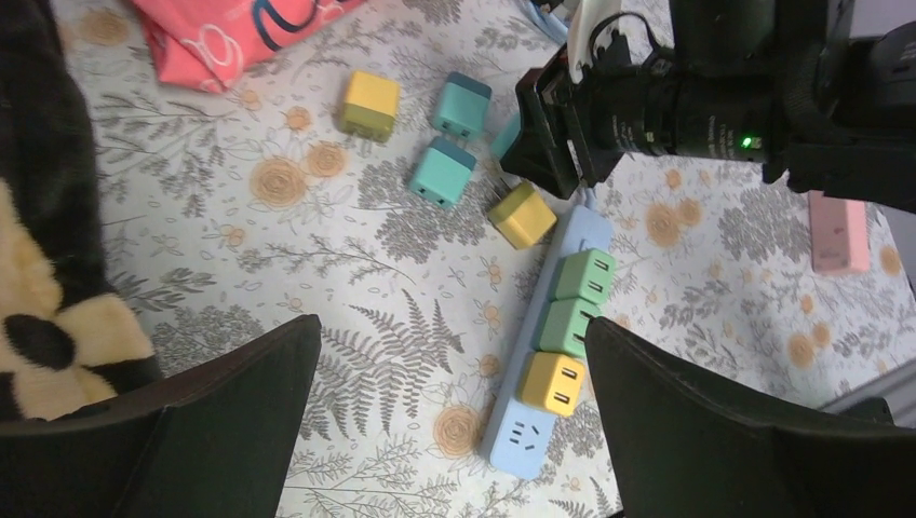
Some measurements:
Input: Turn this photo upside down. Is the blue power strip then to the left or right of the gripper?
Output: Left
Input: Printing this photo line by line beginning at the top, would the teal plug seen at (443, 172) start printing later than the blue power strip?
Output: No
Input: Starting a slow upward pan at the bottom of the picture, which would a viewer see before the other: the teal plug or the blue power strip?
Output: The blue power strip
